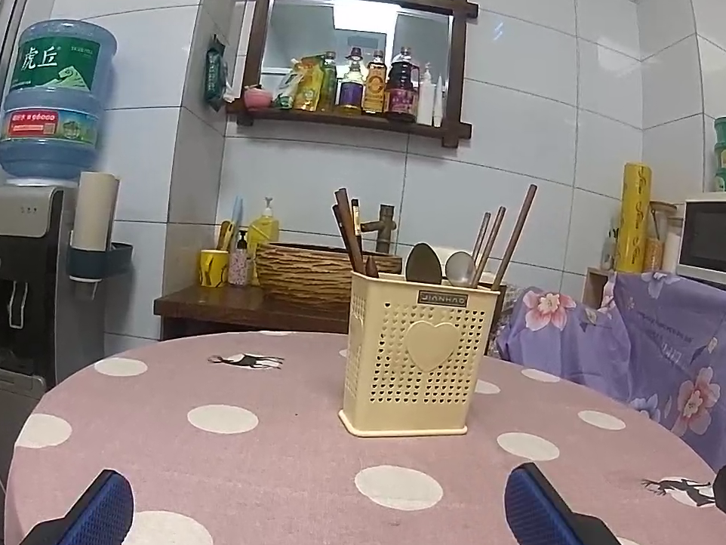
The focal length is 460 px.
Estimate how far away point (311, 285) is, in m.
1.065
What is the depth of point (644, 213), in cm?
113.9
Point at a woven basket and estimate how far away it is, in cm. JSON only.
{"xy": [311, 276], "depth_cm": 105.5}
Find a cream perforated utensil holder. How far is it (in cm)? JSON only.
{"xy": [416, 340], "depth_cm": 42.9}
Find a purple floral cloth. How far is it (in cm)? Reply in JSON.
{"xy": [672, 324], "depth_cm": 91.8}
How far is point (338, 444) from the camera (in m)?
0.425
